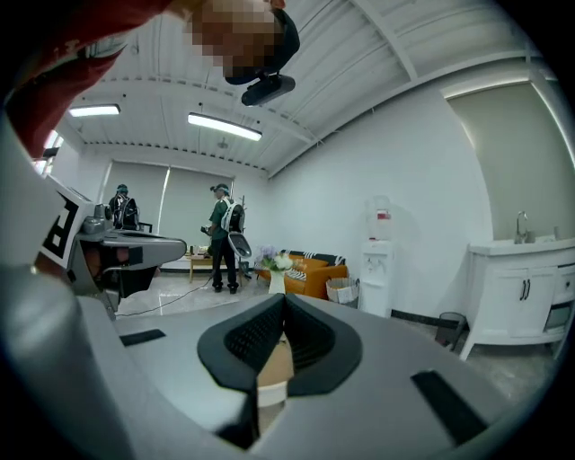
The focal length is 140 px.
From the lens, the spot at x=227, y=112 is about 175.7 cm away.
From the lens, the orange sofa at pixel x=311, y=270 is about 140.8 cm away.
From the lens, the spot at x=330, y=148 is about 214.9 cm away.
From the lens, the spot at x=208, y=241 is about 320.5 cm away.
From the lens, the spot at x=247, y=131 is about 187.7 cm away.
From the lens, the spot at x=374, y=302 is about 107.9 cm away.
